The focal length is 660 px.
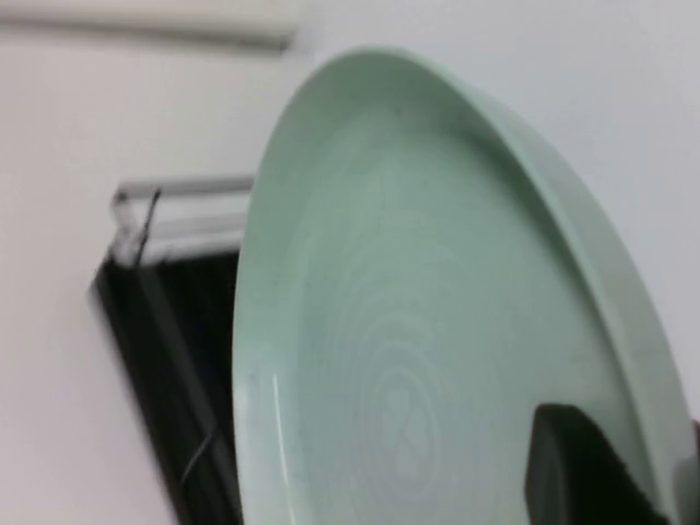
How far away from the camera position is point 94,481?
469 mm

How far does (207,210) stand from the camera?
25.15 inches

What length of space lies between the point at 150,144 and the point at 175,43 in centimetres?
16.3

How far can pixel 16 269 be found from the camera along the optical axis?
0.538 meters

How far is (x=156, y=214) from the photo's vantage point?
2.014 ft

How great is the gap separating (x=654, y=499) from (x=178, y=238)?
1.787 feet

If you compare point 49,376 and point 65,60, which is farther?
point 65,60

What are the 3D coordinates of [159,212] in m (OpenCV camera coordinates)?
(-0.175, -0.059, 0.617)

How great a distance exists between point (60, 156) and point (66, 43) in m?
0.157

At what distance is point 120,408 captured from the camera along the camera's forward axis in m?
0.505

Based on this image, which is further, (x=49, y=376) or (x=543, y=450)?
(x=49, y=376)

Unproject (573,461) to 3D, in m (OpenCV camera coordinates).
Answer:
(0.032, 0.026, 0.094)

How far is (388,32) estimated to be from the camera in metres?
0.686

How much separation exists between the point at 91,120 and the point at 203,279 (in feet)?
0.697

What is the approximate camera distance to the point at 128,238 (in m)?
0.587

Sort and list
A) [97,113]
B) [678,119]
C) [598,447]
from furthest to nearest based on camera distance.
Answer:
[97,113]
[678,119]
[598,447]

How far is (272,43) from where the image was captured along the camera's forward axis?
2.679 feet
